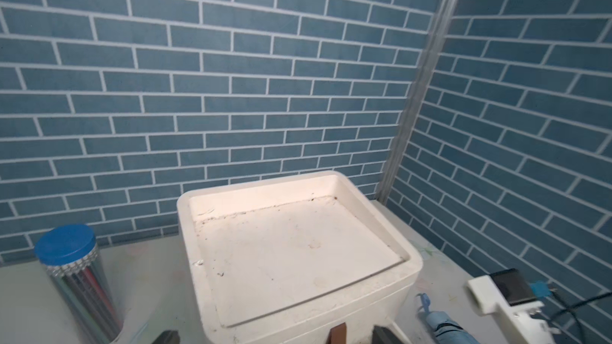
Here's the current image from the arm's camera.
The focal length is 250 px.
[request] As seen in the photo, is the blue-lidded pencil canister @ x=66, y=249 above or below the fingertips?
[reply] above
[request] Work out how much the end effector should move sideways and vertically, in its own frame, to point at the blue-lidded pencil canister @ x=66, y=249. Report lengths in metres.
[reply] left: 0.277 metres, then down: 0.134 metres
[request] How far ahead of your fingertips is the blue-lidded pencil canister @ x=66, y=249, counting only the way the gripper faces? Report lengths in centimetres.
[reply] 20.7 centimetres
